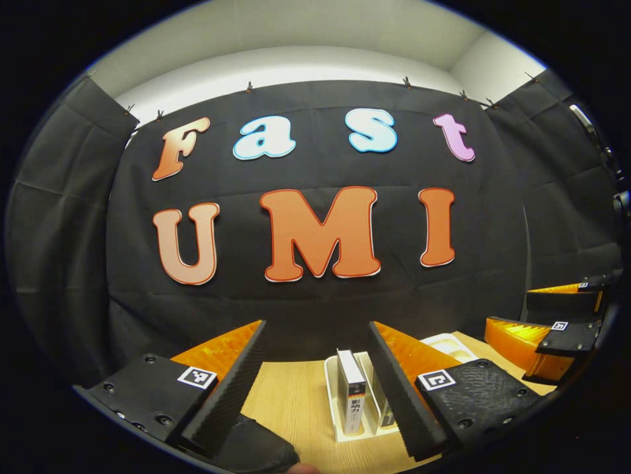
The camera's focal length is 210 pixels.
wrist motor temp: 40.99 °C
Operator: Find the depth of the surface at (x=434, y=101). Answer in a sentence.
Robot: The photo places the surface at (x=434, y=101) at a depth of 0.683 metres.
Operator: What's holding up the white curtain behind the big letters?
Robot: The curtain is black, held by clips.
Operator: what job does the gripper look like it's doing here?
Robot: It seems to be putting a book into, or taking one out of, a white holder on the table.
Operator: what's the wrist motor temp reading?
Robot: 40.99 °C
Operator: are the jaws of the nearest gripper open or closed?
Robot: They're open, with a clear gap between the two fingers.
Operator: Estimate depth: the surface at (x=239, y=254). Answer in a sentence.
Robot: The estimated depth of the surface at (x=239, y=254) from the camera is 0.675 metres.
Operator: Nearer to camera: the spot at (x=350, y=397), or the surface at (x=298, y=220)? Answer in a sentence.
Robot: In the depth comparison of the spot at (x=350, y=397) and the surface at (x=298, y=220), the closer one is the spot at (x=350, y=397).
